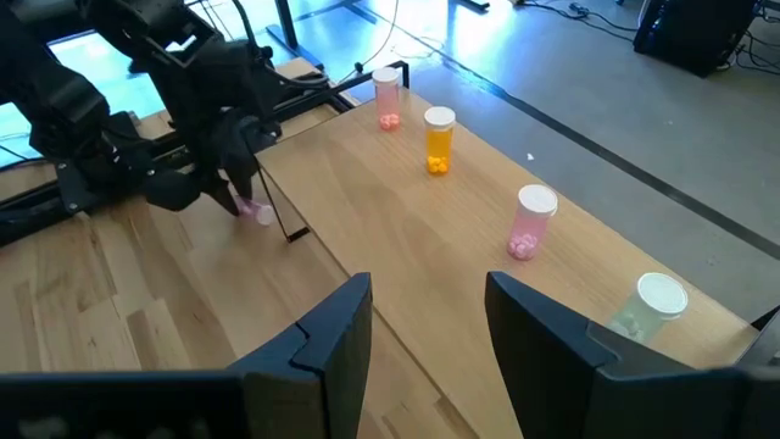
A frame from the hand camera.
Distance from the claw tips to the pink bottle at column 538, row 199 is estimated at 19 centimetres.
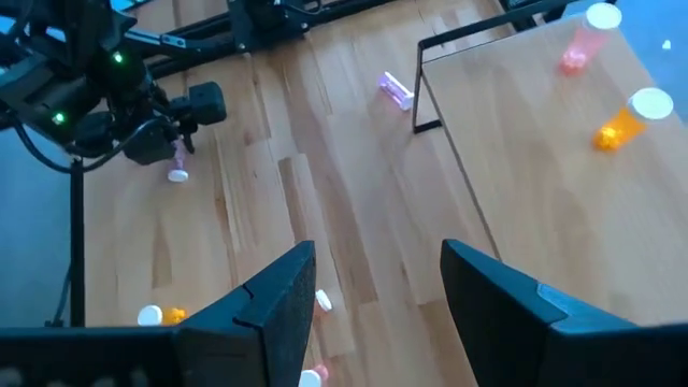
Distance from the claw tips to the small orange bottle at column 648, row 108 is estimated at 27 centimetres.
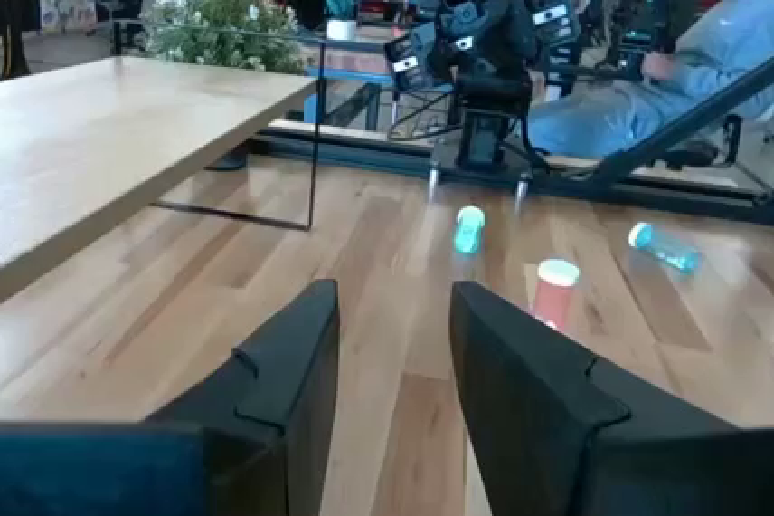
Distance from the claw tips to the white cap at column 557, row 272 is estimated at 32 centimetres.
